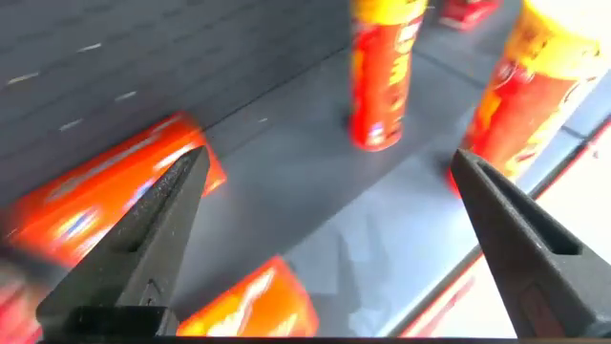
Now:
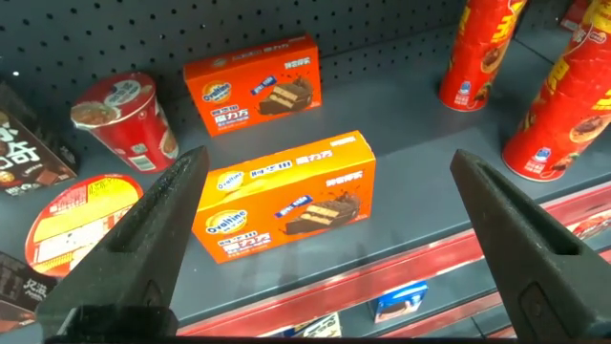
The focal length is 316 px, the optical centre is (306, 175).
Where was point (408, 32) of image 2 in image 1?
[298, 71]
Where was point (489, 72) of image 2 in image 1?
[397, 108]
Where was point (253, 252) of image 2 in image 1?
out of view
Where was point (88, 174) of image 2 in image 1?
out of view
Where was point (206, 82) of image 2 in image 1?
[56, 221]
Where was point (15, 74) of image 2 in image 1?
out of view
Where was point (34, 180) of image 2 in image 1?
out of view
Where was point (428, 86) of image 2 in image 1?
[336, 125]
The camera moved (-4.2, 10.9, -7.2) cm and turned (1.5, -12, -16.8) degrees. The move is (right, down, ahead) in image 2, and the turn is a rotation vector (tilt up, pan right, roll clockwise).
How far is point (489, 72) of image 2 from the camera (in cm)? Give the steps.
In image 1: (397, 108)
Lens distortion: small
Corrected for the turn = (397, 108) rotated by (-1.5, 12, 16.8) degrees = (489, 153)
Disparity in y = 153 - 72 = 81 px
Pixels from centre = 153 - 175 = -22 px
Depth = (focal length * move down - pixels from centre * move ahead) / disparity = (316 * 10.9 - (-22) * (-7.2)) / 81 = (3444.4 - 158.4) / 81 = 3286 / 81 = 40.6 cm
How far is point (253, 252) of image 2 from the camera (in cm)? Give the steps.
In image 1: out of view, so can't triangulate
Depth by eye ~ 33.4 cm
